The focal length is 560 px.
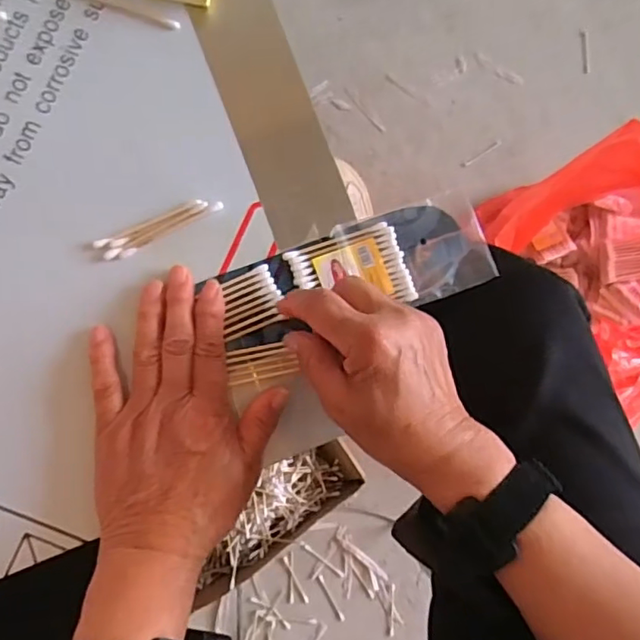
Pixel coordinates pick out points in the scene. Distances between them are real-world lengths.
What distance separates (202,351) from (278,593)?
0.57m

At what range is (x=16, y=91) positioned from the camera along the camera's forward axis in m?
0.35

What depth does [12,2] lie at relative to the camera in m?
0.35

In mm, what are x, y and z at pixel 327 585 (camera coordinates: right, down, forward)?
(10, 372, 791)

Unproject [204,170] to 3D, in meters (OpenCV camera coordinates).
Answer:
(-0.074, -0.096, 0.363)

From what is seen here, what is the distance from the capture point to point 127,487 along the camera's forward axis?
0.32 metres

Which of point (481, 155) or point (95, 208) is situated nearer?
point (95, 208)

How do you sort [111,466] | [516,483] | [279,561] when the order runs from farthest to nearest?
1. [279,561]
2. [111,466]
3. [516,483]

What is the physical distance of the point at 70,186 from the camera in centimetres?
35.1

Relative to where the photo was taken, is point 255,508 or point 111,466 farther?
point 255,508

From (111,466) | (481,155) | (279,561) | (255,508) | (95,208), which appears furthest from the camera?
(481,155)

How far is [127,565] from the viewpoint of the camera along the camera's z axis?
0.29 m

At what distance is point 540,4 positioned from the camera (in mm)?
889

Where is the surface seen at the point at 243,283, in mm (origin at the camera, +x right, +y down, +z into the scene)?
(-49, -23, 359)

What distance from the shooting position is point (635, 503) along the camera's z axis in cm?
32.8

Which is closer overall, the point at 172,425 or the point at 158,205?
the point at 172,425

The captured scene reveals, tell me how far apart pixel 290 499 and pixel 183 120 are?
0.52m

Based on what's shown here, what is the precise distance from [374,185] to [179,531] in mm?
647

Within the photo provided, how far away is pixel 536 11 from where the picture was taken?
2.907 ft

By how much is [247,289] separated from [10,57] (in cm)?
20.7

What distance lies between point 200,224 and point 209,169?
3.7 centimetres

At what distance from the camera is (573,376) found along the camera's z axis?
345mm

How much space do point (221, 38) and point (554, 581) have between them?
37.1 centimetres
